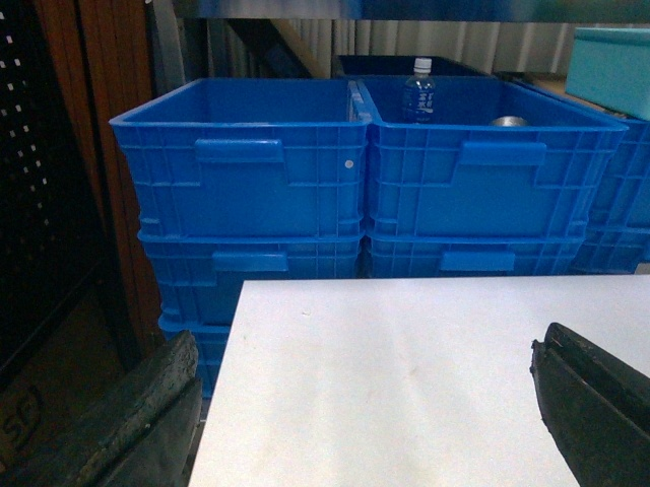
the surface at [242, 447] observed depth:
35.1 centimetres.
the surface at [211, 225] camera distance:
54.9 centimetres.
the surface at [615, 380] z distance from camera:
7.9 centimetres.
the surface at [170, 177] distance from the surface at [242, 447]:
33.2 centimetres.
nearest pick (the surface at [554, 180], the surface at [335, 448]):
The surface at [335, 448].
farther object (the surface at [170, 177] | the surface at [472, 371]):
The surface at [170, 177].
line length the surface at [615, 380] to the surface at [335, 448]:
31.2 centimetres.
